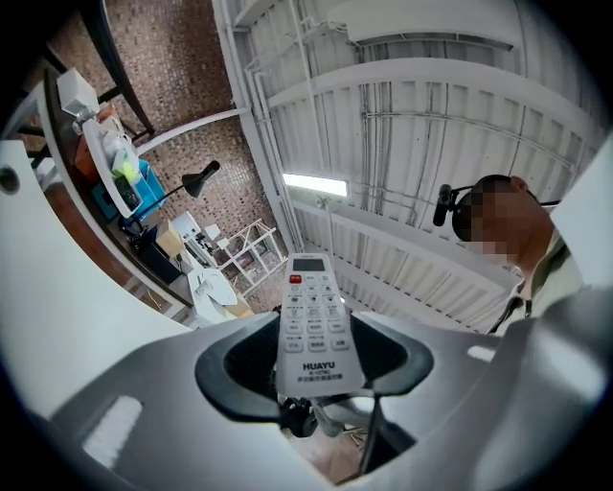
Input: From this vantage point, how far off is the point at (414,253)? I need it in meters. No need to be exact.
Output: It's about 1.64 meters away.
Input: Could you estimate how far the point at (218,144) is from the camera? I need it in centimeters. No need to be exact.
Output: It's roughly 190 centimeters from the lens.
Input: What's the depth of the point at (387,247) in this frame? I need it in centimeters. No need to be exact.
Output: I'd estimate 230 centimeters.
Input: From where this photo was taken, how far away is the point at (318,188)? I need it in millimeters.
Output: About 1808 millimeters.
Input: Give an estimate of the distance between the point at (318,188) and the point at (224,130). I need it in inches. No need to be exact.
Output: About 76 inches.
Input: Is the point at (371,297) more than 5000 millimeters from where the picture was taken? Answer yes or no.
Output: No
